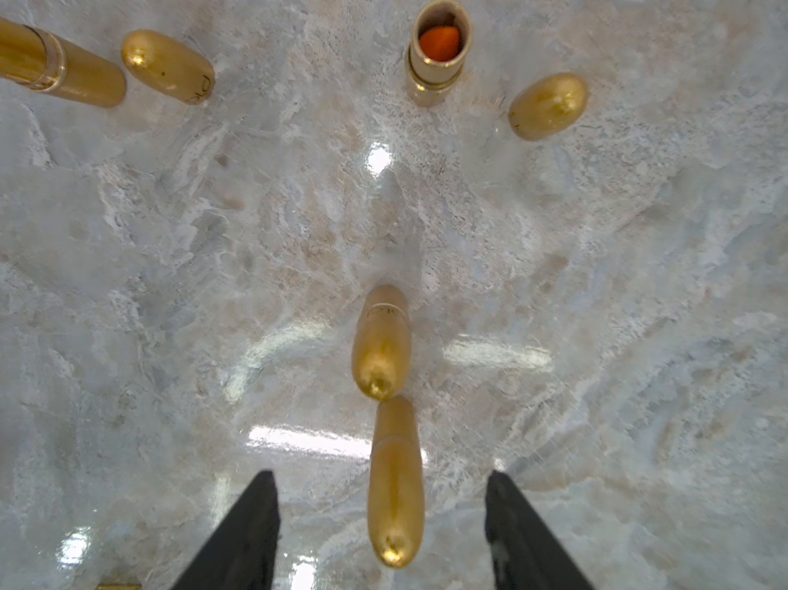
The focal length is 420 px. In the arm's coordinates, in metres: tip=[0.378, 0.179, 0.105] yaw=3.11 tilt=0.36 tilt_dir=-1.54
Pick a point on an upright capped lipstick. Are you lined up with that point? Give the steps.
Upright capped lipstick: pixel (394, 482)
Where the gripper would land: (395, 349)
Error right in the picture ≈ 0.001 m
Error up in the picture ≈ -0.023 m
Picture right, in the arm's axes = (cos(yaw), sin(yaw)) = (cos(3.11), sin(3.11)) = (-1.000, 0.032)
Picture up, in the arm's axes = (-sin(yaw), cos(yaw)) = (-0.032, -1.000)
Move = error right × picture right + error up × picture up = 0.001 × (-1.000, 0.032) + (-0.023) × (-0.032, -1.000) = (0.000, 0.023) m
New position = tip + move = (0.378, 0.179) + (0.000, 0.023) = (0.378, 0.202) m
Length of the move = √(0.000² + 0.023²) = 0.023 m
Lined up (within 0.02 m)? 0.023 ≥ 0.02, so no
